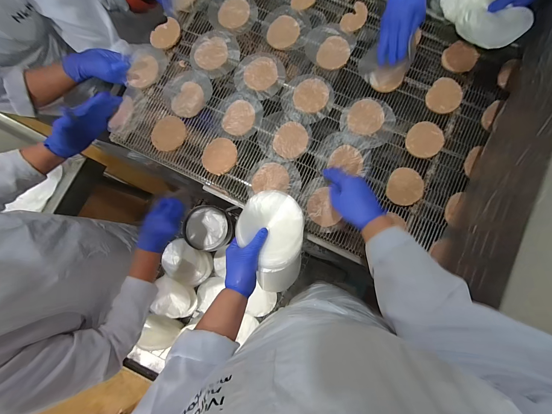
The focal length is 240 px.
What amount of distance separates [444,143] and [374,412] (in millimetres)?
590

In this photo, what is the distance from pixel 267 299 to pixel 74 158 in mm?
785

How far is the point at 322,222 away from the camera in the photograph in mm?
538

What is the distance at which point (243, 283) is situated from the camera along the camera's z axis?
439 millimetres

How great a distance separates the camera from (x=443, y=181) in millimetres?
547

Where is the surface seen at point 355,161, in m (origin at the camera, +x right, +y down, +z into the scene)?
(0.180, -0.104, 0.551)

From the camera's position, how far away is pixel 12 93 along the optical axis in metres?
0.572

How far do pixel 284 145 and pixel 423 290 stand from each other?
39.0 centimetres

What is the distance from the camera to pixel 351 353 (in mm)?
211

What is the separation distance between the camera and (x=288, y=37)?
60.2 cm

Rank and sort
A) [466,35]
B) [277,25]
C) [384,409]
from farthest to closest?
[277,25], [466,35], [384,409]

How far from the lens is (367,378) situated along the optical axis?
18.5 cm

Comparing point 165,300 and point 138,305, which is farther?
point 165,300

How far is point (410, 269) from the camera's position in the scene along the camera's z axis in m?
0.366

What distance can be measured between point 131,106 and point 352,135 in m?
0.533

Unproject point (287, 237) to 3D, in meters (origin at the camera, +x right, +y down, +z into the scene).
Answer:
(0.022, 0.059, 0.465)

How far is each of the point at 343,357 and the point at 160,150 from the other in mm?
561

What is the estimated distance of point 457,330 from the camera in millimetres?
295

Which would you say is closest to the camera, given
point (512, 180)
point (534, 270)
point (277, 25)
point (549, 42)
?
point (534, 270)

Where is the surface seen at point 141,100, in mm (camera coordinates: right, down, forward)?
(-330, -260, 597)

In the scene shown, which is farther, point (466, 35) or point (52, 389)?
point (466, 35)

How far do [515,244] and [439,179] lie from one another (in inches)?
9.42
